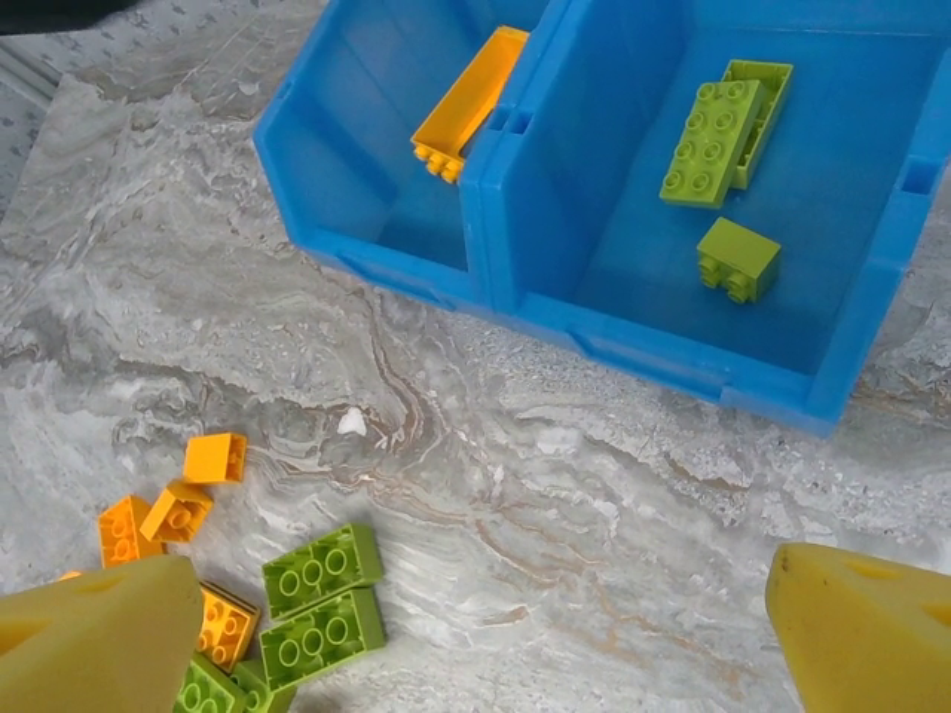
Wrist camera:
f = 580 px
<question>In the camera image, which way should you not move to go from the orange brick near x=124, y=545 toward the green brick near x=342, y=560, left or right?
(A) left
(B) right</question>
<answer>(A)</answer>
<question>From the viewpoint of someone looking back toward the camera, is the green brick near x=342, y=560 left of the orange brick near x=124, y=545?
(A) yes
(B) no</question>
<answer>(A)</answer>
